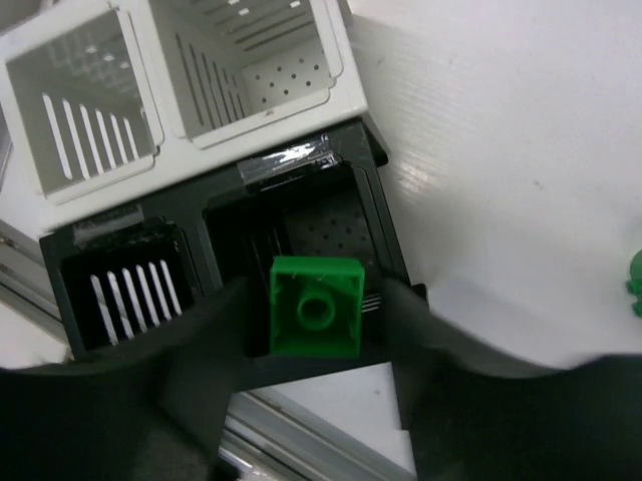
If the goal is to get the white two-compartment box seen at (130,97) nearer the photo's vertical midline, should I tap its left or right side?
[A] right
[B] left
[B]
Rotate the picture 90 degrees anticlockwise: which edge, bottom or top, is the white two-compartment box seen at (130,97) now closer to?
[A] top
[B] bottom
[B]
